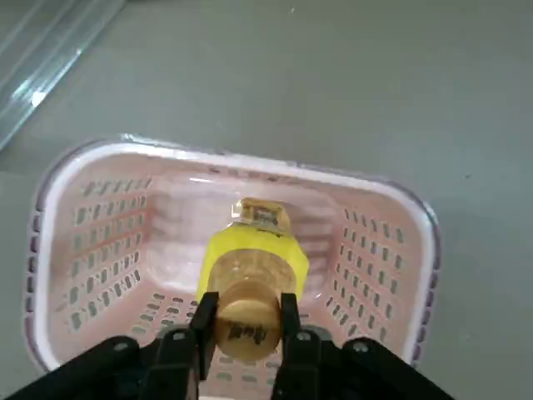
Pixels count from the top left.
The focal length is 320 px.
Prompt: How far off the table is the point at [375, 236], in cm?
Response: It's 10 centimetres up.

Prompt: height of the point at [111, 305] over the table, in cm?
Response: Its height is 9 centimetres.

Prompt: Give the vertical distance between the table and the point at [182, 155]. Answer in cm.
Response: It's 17 centimetres up.

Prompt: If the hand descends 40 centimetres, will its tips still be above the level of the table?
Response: No.

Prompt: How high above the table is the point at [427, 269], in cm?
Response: It's 18 centimetres up.

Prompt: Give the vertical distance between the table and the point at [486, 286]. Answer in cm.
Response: It's 0 centimetres up.

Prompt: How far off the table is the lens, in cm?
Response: The camera is at 40 centimetres.

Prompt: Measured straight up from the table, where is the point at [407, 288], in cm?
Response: It's 16 centimetres up.

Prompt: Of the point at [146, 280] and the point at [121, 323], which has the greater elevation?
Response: The point at [121, 323] is higher.

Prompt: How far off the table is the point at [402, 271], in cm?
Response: It's 15 centimetres up.

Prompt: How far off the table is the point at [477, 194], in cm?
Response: Its height is 0 centimetres.

